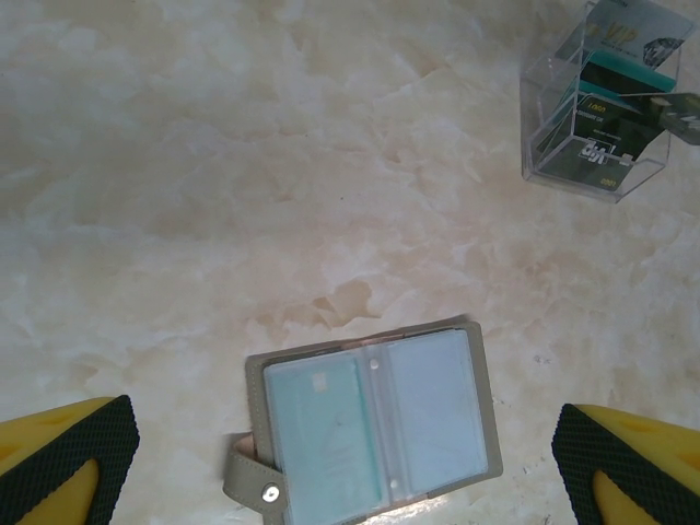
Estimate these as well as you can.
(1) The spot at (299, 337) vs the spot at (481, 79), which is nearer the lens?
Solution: The spot at (299, 337)
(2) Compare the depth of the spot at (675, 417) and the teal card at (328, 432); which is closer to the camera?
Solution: The teal card at (328, 432)
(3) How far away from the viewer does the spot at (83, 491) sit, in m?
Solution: About 0.078 metres
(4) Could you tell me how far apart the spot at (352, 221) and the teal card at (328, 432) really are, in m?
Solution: About 0.131 metres
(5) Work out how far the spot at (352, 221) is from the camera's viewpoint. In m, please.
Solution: About 0.284 metres
